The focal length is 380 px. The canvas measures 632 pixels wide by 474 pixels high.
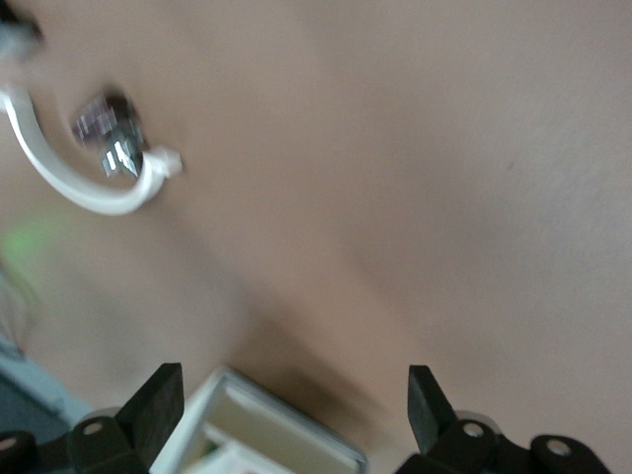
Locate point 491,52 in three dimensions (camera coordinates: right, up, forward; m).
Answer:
(0.122, 0.134, 0.269)

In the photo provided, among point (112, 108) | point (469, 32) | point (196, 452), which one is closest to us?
point (469, 32)

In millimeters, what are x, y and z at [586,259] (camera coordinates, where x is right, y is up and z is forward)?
(237, -16, 337)

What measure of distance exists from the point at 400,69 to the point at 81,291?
1.741 feet

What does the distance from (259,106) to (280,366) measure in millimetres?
359

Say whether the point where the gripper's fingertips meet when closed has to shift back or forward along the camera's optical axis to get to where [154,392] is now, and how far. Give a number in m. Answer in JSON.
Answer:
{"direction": "back", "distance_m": 0.038}

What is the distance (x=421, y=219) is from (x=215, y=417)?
396 millimetres

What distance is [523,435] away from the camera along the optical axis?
0.492 metres

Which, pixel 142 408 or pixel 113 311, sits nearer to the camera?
pixel 142 408

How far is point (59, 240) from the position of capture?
1.652 ft

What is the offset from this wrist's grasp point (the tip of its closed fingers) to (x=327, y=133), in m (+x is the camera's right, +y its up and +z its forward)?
(0.017, 0.156, 0.168)

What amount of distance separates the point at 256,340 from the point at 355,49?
14.90 inches

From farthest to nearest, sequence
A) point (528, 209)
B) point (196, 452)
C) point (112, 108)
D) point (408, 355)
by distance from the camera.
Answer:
point (196, 452) → point (408, 355) → point (112, 108) → point (528, 209)

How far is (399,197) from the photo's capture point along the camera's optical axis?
35.0 centimetres

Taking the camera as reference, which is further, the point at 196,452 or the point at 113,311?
the point at 113,311

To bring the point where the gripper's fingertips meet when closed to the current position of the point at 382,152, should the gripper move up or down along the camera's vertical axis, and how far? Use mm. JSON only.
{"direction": "up", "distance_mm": 139}

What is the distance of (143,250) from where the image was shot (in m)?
0.473

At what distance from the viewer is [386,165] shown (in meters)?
0.335

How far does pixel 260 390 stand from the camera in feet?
1.881

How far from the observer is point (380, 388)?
510 mm

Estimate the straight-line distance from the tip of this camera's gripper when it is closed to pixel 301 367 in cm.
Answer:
38.1

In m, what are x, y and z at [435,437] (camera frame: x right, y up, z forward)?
(0.036, -0.060, 0.116)

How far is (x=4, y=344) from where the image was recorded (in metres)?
0.715

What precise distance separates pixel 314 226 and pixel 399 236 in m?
0.085

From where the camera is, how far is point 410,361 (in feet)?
1.532

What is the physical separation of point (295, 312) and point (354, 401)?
0.581ft

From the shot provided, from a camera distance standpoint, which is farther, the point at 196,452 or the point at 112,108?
the point at 196,452
